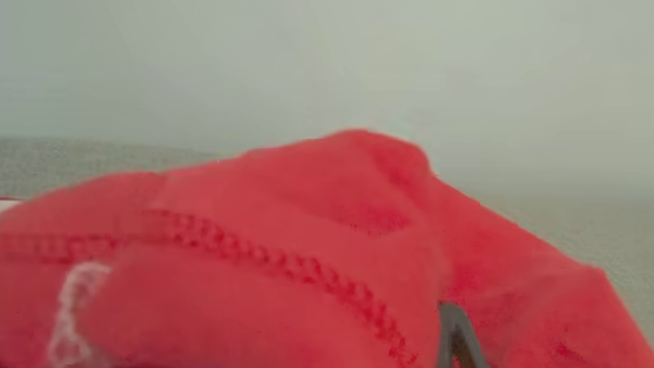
Question: Tell me the distance between the camera and the spot at (275, 12). (Unit: cm) Digits only.
Answer: 38.2

Question: what is distance of the spot at (269, 138) to the camera
(Unit: cm) Digits only.
Answer: 44.1

Question: How far from the camera would you say the spot at (605, 37) is? (Unit: cm) Digits only.
Answer: 39.8

Question: Which one is more in the foreground, the spot at (524, 127) or the spot at (121, 14)?
Answer: spot at (121, 14)

Question: Judge whether the spot at (283, 129) lies more than 20 centimetres away from the camera.
Answer: Yes

Question: What's the depth of the spot at (386, 27) in this frame? (Unit: cm) Digits only.
Answer: 39.0

Question: Now find how far the spot at (524, 127) is from the spot at (121, 14). (Unit: cm) Digits only.
Answer: 28.1

